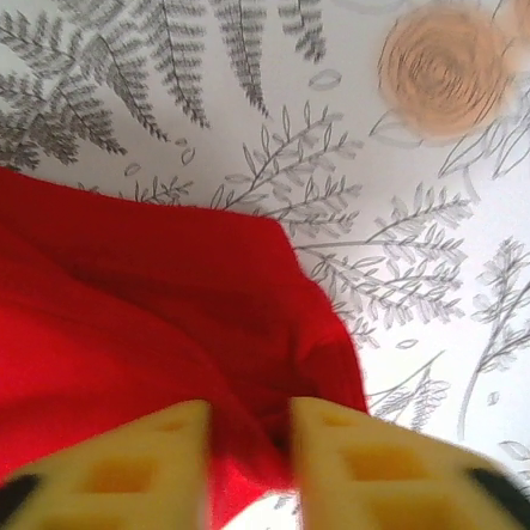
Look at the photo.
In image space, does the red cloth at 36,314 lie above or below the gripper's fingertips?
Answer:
In the camera image, the red cloth at 36,314 is above the gripper's fingertips.
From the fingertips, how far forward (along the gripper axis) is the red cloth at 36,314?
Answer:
For the fingertips to be even with the red cloth at 36,314, the arm must advance 3.3 cm.
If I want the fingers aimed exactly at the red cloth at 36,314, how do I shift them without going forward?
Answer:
Lining up the fingers on the red cloth at 36,314 means moving them 5.6 cm to the left and 0.4 cm up.
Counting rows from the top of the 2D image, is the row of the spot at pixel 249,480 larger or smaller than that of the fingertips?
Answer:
The row number is larger for the spot at pixel 249,480.
